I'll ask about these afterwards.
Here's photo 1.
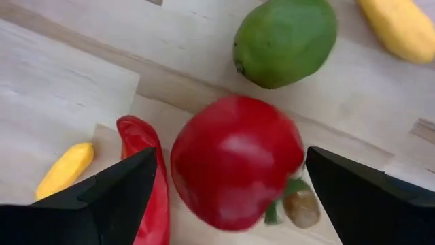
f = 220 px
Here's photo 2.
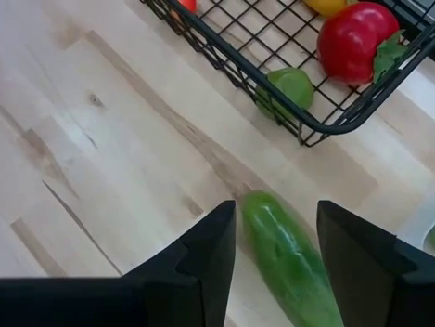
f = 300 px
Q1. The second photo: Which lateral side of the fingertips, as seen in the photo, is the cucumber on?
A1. Right.

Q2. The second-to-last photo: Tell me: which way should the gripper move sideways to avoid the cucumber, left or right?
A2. Left.

